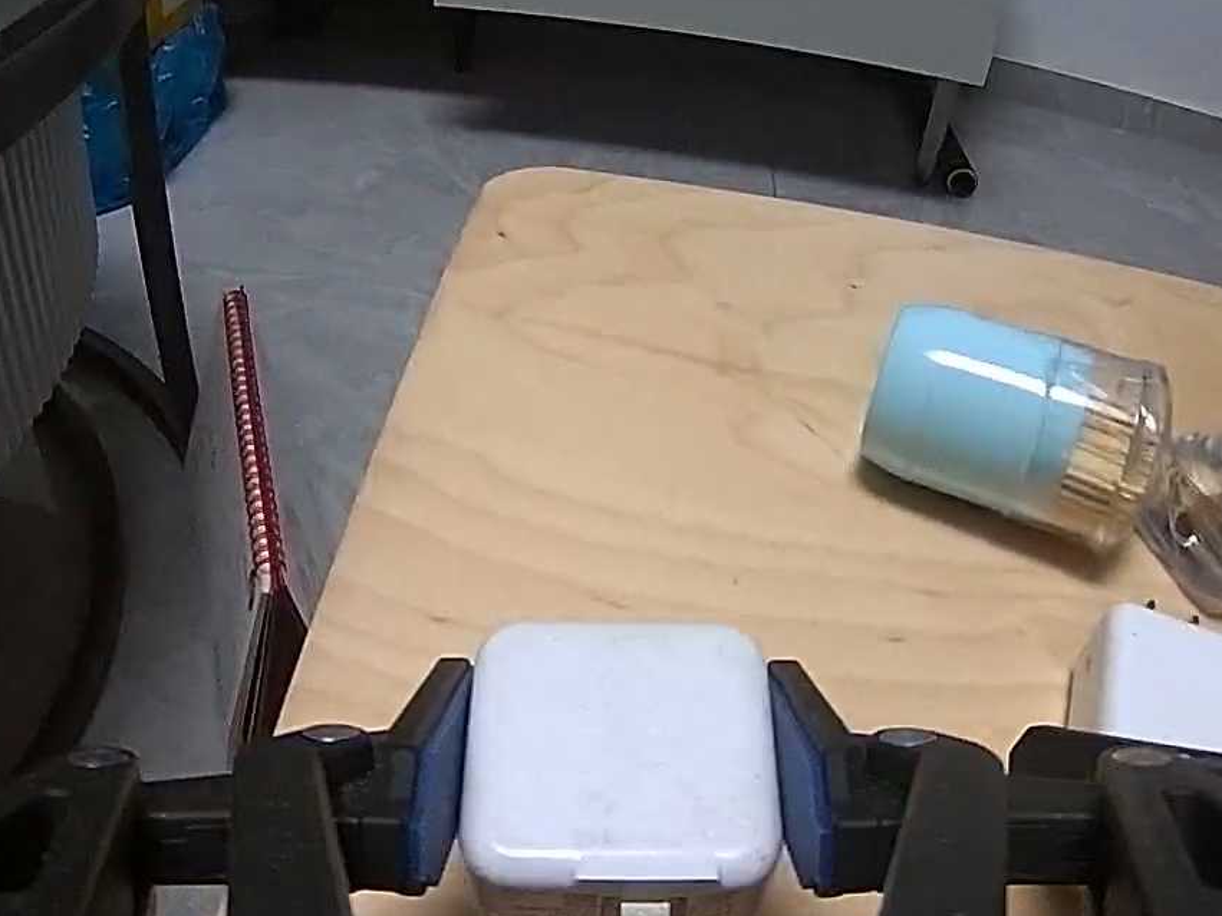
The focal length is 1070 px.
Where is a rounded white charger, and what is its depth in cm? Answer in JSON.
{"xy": [621, 777], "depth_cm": 11.1}
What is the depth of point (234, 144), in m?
1.105
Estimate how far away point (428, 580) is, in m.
0.212
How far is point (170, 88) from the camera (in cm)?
98.4
